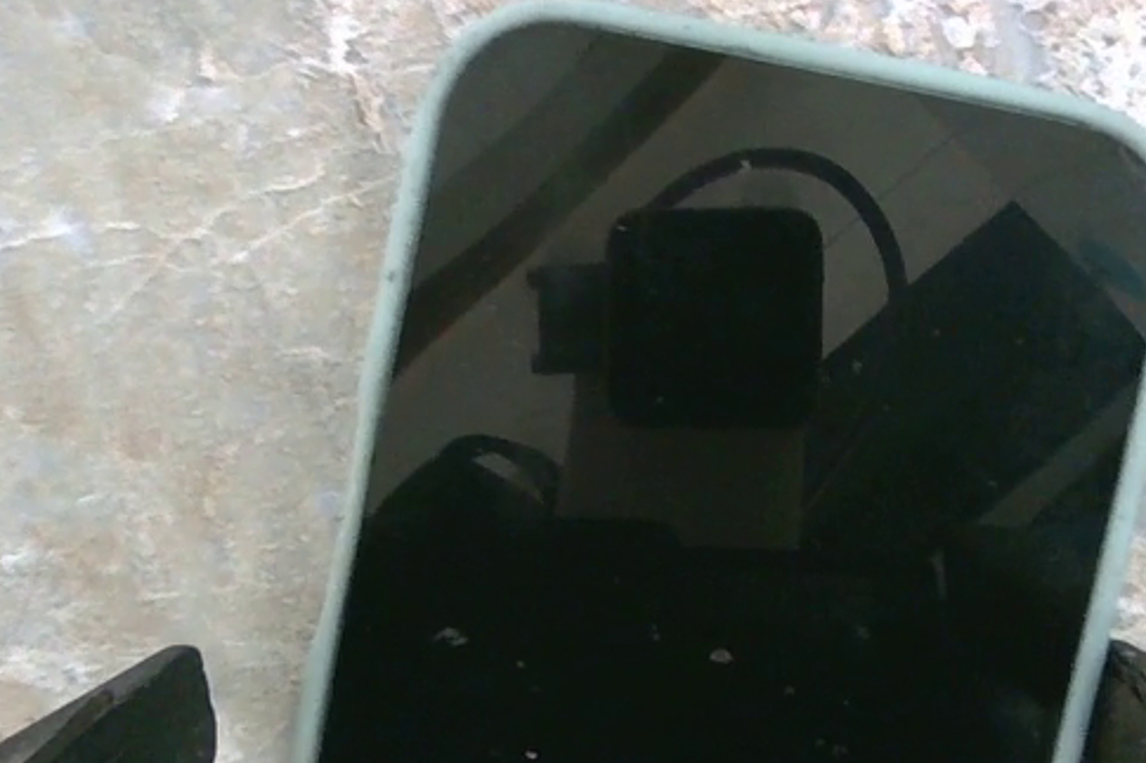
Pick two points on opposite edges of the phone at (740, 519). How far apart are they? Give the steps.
Physical size ≈ 7.8 cm
Edges: (357, 449), (1116, 589)
Size in the image = √((1116 − 357)² + (589 − 449)²) = 772 px
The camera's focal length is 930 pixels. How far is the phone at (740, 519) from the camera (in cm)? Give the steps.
Distance from the camera = focal length × physical size / size in the image = 930 × 7.8 / 772 = 9.4 cm
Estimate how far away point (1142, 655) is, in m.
0.087
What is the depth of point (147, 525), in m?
0.101
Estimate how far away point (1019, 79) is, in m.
0.094
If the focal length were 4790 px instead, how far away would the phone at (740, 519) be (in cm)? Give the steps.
Distance from the camera = focal length × physical size / size in the image = 4790 × 7.8 / 772 = 48.4 cm
